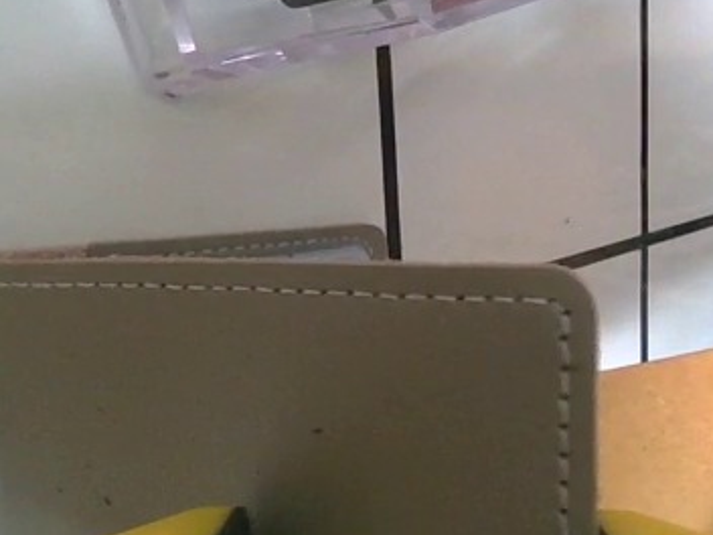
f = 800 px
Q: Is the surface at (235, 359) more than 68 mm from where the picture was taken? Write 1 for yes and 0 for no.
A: 1
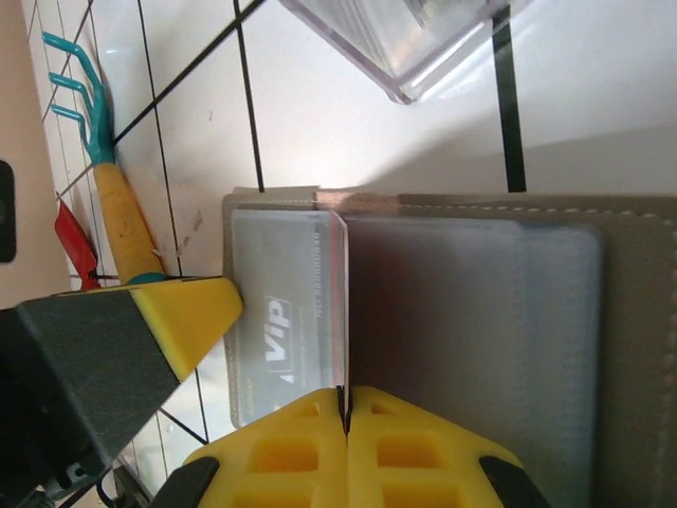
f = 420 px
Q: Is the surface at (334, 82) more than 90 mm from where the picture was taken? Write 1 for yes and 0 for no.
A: 1
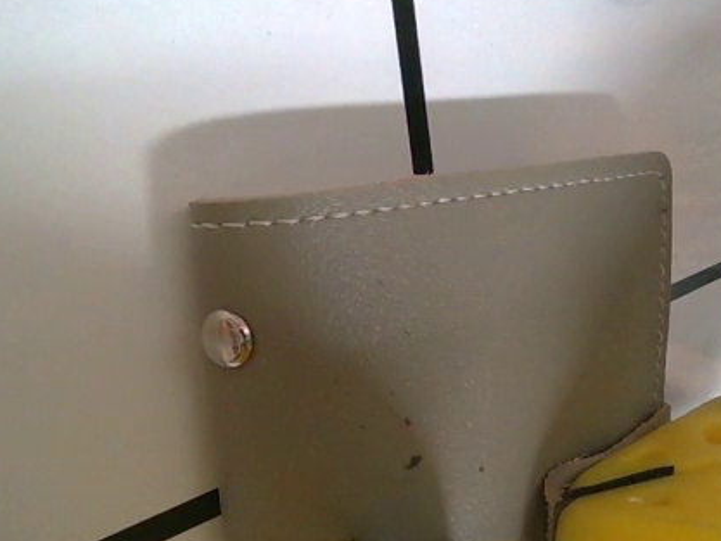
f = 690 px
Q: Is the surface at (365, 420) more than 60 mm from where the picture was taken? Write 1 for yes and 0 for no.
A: 1
